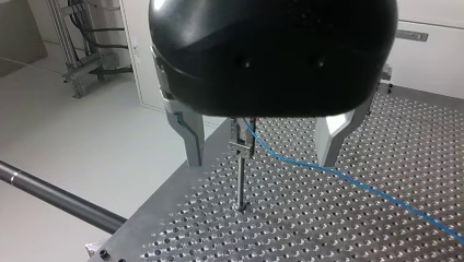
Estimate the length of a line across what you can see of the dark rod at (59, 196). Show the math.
True size ≈ 2.7 cm
Edges: (55, 205), (63, 190)
Size in pixels = √((63 - 55)² + (205 - 190)²) = 17 px
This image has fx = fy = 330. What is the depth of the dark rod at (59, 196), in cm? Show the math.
Distance from the camera = focal length · true size / size in pixels = 330 · 2.7 / 17 = 52.4 cm
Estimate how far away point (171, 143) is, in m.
1.755
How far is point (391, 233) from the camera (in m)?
0.462
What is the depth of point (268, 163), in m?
0.578
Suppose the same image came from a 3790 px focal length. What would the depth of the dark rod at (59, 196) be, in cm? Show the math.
Distance from the camera = focal length · true size / size in pixels = 3790 · 2.7 / 17 = 601.9 cm
